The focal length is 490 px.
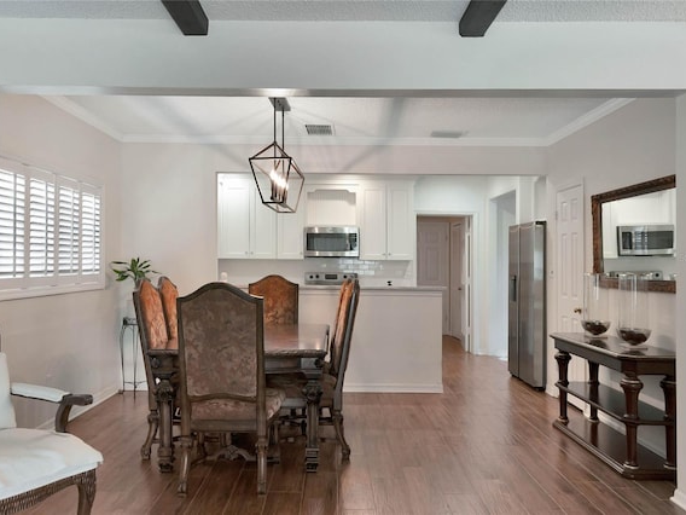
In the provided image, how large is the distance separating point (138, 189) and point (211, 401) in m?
3.01

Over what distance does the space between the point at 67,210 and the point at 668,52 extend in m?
4.22

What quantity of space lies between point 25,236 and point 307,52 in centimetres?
239

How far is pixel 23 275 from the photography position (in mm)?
3420

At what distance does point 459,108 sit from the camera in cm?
404

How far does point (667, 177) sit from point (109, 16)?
11.5 feet

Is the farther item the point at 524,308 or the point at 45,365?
the point at 524,308

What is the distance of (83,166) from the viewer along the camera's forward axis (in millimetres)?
4240

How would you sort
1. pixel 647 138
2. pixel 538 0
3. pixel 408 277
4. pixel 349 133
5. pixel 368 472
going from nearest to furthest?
pixel 538 0, pixel 368 472, pixel 647 138, pixel 349 133, pixel 408 277

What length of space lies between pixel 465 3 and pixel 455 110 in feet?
5.66

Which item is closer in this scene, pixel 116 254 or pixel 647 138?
pixel 647 138

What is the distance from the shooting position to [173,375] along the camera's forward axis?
3014mm

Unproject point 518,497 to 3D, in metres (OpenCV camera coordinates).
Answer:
(0.95, 1.29, 2.68)

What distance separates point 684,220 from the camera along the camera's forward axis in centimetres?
266

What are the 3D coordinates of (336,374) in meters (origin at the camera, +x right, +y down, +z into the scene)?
(-0.05, 0.80, 3.38)

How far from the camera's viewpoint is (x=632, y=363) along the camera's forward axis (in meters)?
2.99

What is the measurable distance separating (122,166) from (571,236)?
441cm

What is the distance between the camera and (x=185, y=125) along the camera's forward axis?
15.1ft

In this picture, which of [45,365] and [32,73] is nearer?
[32,73]

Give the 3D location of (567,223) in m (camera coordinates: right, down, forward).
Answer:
(2.13, -0.33, 4.73)

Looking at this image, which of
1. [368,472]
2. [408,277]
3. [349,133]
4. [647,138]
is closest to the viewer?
[368,472]

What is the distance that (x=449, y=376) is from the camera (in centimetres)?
576

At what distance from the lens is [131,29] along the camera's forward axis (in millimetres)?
2593
